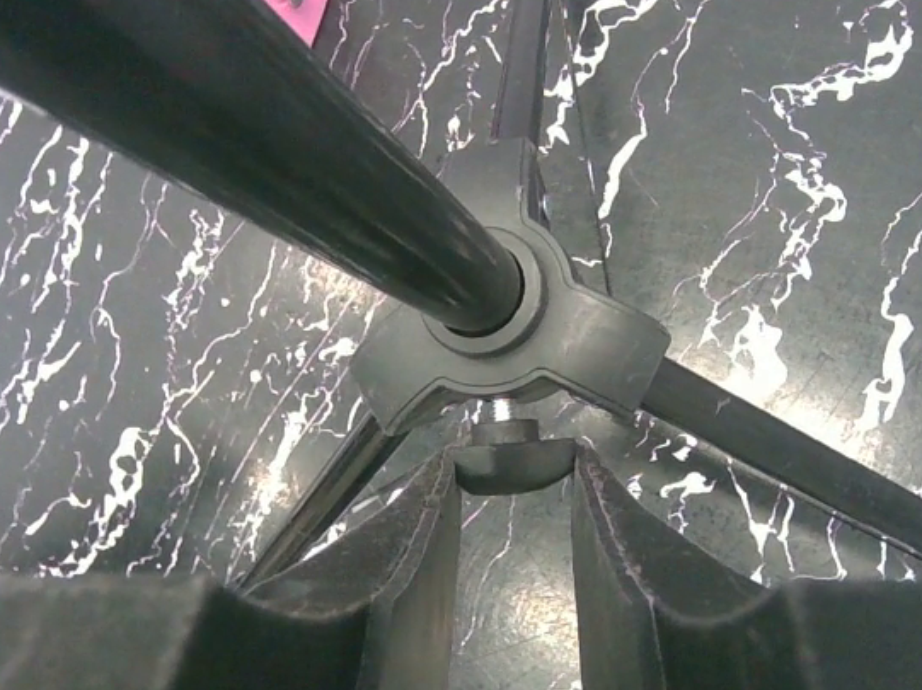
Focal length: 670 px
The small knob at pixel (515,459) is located 1.5 cm from the end effector's fingertips.
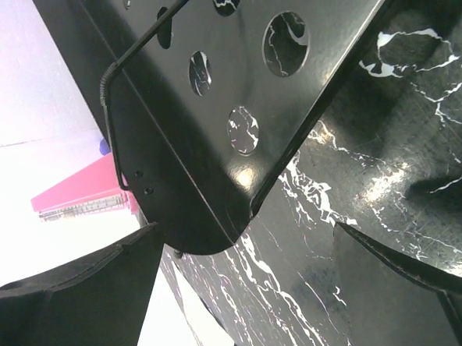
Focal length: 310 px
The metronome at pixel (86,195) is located 41.5 cm from the end effector's fingertips.
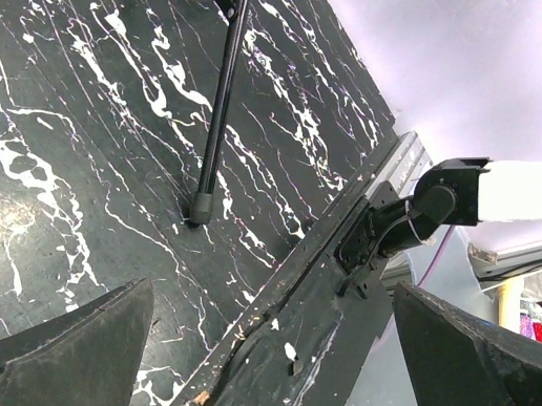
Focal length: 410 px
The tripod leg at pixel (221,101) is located 21.0 cm from the end effector's fingertips.
